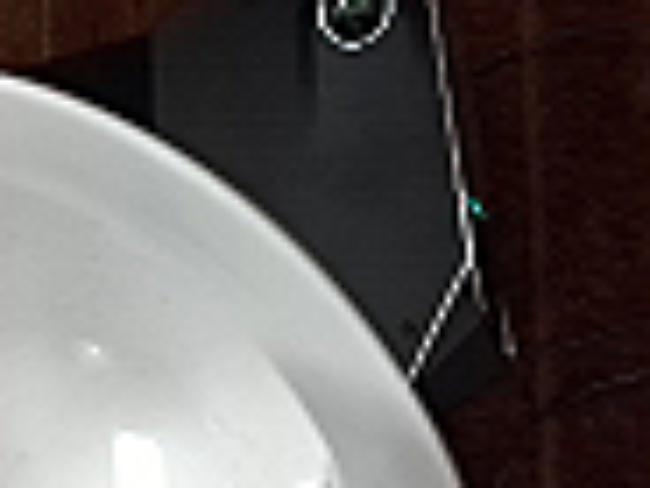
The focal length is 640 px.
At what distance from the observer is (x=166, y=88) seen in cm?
53.2

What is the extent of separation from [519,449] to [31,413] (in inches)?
24.15

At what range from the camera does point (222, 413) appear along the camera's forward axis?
146mm

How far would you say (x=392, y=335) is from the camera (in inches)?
17.97

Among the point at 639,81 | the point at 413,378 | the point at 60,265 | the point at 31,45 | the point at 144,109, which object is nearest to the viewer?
the point at 60,265

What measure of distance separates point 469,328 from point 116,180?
36.8cm

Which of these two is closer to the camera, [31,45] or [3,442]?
[3,442]

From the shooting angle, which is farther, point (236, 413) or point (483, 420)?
point (483, 420)

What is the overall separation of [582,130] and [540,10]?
0.137 m

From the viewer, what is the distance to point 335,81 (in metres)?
0.484

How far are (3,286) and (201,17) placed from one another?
0.428 metres

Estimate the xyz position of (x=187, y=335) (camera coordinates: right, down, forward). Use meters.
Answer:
(-0.031, 0.021, 0.142)

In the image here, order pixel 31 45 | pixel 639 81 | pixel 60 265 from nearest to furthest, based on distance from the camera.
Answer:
1. pixel 60 265
2. pixel 639 81
3. pixel 31 45

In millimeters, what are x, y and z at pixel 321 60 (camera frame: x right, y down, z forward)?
(-4, -140, 488)

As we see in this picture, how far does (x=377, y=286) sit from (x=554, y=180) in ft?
1.033

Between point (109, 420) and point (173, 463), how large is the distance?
0.061 feet

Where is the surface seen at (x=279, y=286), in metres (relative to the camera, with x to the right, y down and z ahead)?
(-0.009, 0.008, 0.117)

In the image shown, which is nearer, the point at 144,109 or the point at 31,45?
the point at 144,109

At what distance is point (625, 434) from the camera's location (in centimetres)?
65.8

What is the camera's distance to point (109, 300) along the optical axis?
143 mm

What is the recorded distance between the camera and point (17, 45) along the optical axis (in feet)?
2.821

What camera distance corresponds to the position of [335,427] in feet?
0.409

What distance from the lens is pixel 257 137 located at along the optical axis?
0.497 meters
